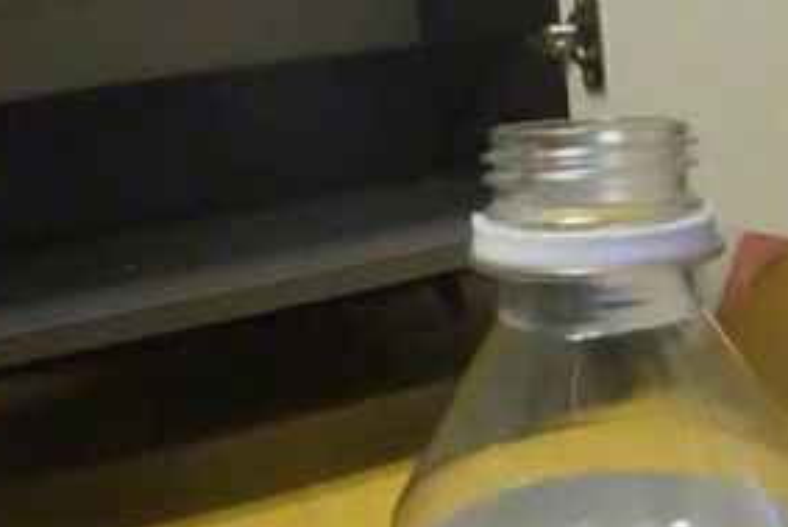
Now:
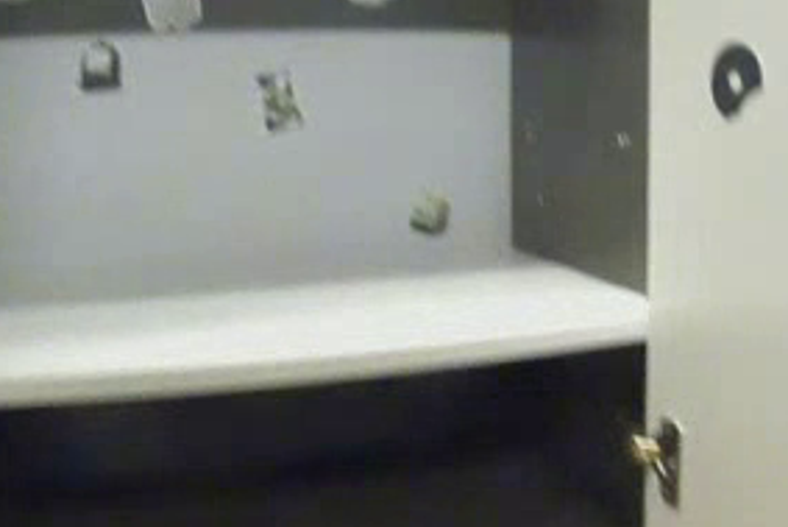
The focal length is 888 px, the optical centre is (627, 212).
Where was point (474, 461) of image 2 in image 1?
[387, 186]
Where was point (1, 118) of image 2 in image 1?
out of view
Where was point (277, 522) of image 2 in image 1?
[166, 240]
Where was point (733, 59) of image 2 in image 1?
out of view
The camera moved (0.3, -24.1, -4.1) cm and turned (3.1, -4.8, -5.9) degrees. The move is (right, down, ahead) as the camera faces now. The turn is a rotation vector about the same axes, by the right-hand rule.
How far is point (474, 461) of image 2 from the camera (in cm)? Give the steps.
Same point in image 1: (387, 186)
Lens distortion: too large to triangulate
Depth by eye ~ 72.0 cm
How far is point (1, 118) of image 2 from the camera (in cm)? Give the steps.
Same point in image 1: out of view, so can't triangulate
Depth by eye ~ 55.6 cm
